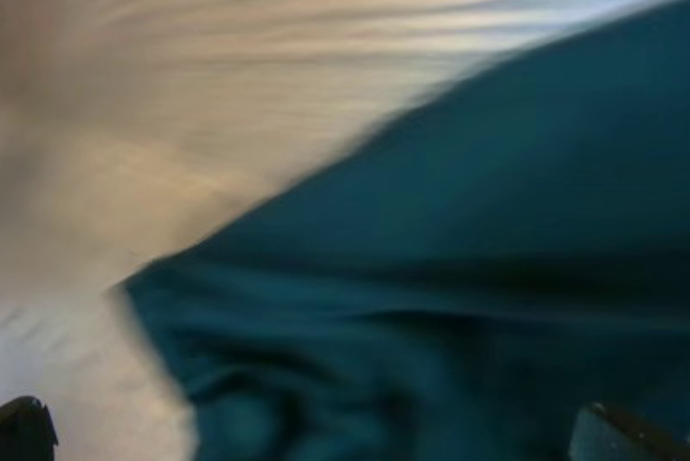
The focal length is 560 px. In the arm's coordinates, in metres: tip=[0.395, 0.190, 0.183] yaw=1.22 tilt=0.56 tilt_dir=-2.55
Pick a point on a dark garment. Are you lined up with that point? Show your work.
Dark garment: at (596, 218)
Spot straight below the gripper: (493, 261)
Gap right in the image ~ 0.042 m
Gap up in the image ~ 0.023 m
Image right, in the arm's axes = (cos(yaw), sin(yaw)) = (cos(1.22), sin(1.22)) = (0.344, 0.939)
Image up, in the arm's axes = (-sin(yaw), cos(yaw)) = (-0.939, 0.344)
Move = gap right * image right + gap up * image up = 0.042 * (0.344, 0.939) + 0.023 * (-0.939, 0.344) = (-0.007, 0.047) m
New position = tip + move = (0.395, 0.190) + (-0.007, 0.047) = (0.388, 0.237) m
Length of the move = sqrt((-0.007)**2 + 0.047**2) = 0.048 m
Lined up (within 0.02 m)? 0.048 >= 0.02, so no
